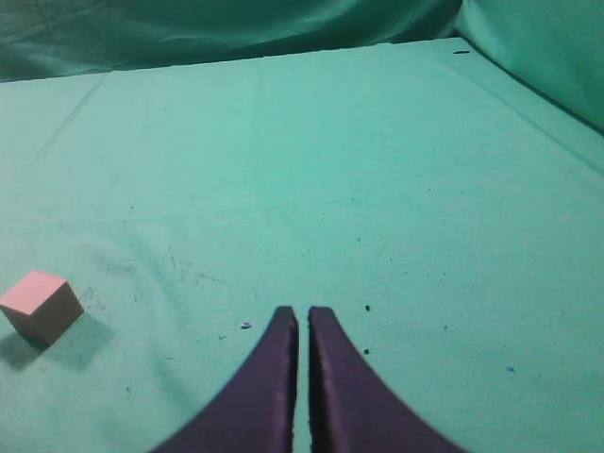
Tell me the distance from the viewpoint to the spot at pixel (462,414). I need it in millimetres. The distance from the camera to the spot at pixel (462,414) is 229 mm.
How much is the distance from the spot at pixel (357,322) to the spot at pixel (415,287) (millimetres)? Measured in 3D, the distance from the spot at pixel (357,322) to the spot at pixel (415,287) is 45 mm.
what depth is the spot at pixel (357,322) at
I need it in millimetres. Measured from the camera, the spot at pixel (357,322) is 275 mm away.
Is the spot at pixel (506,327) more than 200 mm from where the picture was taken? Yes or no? Yes
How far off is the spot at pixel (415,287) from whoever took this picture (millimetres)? Measured from the camera, the spot at pixel (415,287) is 289 mm away.
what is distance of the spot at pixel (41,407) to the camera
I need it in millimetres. Seen from the camera, the spot at pixel (41,407) lies at a depth of 251 mm.
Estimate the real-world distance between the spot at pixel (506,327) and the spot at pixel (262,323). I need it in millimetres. The real-world distance between the spot at pixel (506,327) and the spot at pixel (262,323) is approximately 140 mm.
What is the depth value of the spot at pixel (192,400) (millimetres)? From where the picture was taken, the spot at pixel (192,400) is about 245 mm away.
